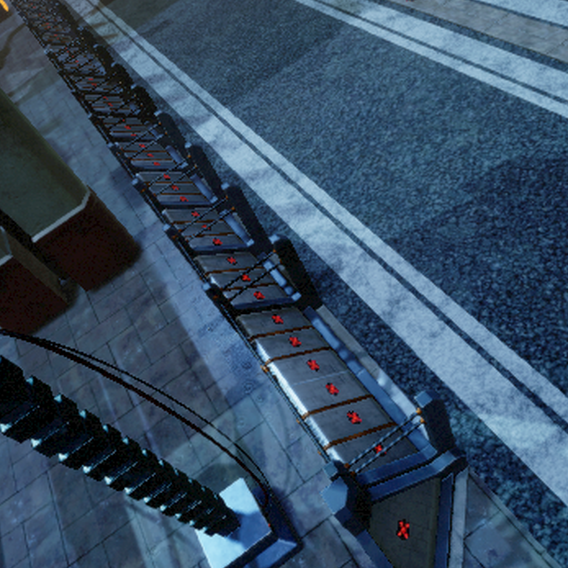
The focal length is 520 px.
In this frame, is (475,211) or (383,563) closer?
(383,563)

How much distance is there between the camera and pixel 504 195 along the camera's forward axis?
6225 millimetres

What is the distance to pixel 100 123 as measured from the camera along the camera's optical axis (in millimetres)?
8578

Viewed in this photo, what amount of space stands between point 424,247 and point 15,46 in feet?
50.7

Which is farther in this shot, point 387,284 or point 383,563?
point 387,284

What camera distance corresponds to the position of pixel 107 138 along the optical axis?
8112 mm

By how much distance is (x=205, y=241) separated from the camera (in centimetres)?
674

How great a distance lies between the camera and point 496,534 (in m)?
4.12

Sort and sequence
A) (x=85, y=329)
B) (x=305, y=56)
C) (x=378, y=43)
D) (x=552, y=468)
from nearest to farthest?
(x=552, y=468)
(x=85, y=329)
(x=378, y=43)
(x=305, y=56)

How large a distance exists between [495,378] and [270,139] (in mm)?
5407

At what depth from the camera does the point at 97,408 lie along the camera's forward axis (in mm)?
6489

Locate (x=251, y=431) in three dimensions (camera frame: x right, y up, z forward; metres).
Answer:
(-0.34, -1.58, 5.52)

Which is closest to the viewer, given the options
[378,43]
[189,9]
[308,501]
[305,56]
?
[308,501]

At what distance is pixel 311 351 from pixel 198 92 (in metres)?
7.07

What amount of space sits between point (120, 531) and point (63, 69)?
9.53 meters

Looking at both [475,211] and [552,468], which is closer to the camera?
[552,468]

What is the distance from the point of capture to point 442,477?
14.2 feet

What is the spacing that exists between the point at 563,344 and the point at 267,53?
8069mm

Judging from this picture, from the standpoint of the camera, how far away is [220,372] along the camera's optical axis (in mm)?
6145

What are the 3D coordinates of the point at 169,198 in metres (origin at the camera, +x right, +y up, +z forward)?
(-1.61, 1.18, 7.53)

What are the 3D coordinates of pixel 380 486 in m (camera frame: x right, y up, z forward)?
(0.76, -1.59, 3.97)

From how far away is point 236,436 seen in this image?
554cm

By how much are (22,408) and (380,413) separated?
10.3ft
